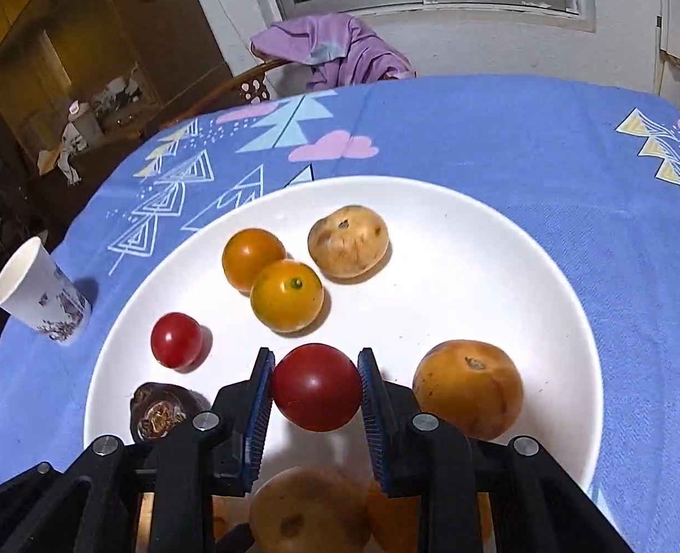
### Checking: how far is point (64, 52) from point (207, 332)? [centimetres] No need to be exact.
181

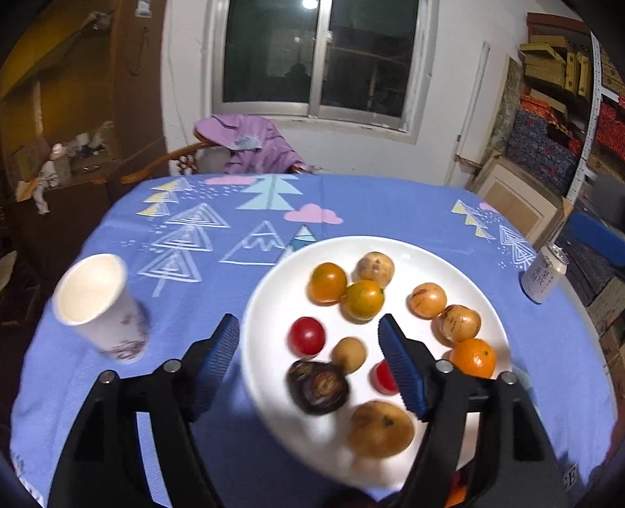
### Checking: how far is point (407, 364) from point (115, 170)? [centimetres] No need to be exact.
102

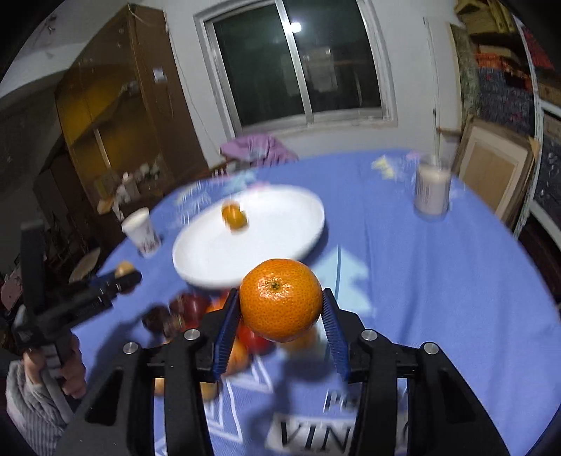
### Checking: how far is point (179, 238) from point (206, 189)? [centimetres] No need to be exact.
33

